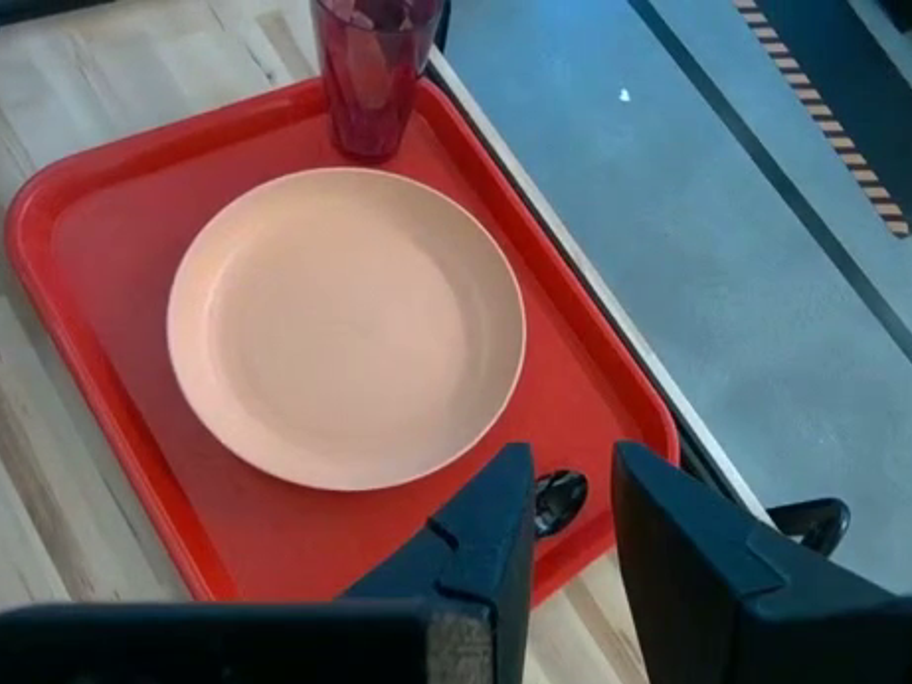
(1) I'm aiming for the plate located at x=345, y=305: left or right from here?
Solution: left
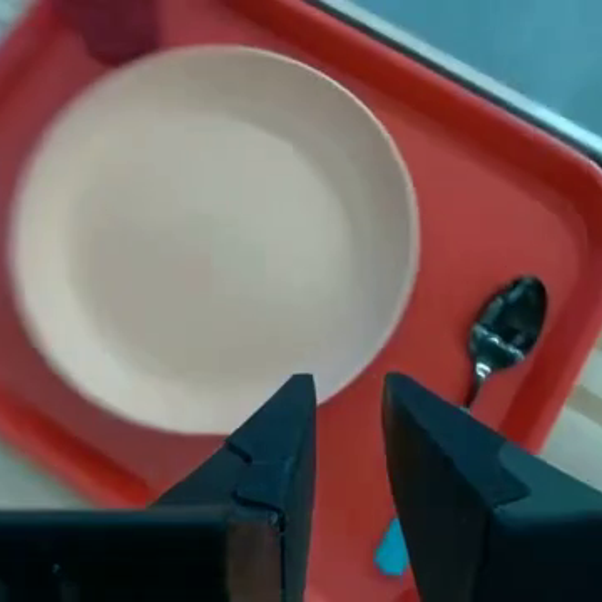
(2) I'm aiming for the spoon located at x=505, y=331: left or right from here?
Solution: right
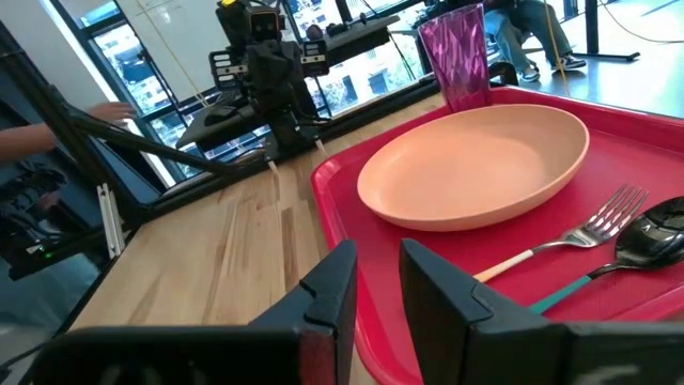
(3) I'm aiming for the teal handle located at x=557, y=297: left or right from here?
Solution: right
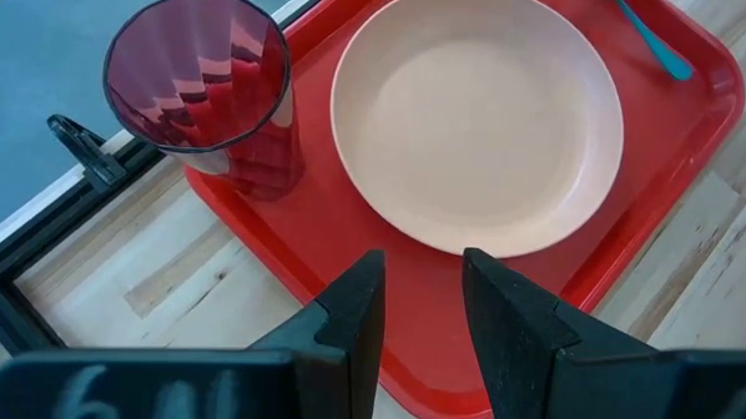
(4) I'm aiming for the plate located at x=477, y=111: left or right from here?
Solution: right
